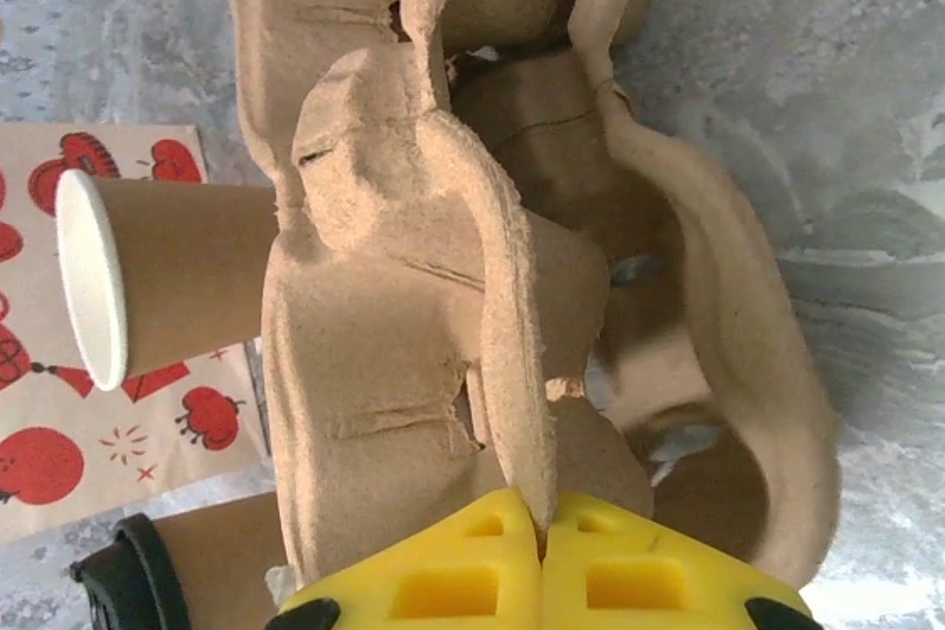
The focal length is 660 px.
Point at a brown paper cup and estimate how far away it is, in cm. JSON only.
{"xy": [164, 260], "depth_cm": 24.2}
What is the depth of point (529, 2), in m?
0.137
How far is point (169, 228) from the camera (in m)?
0.247
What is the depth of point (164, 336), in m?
0.248
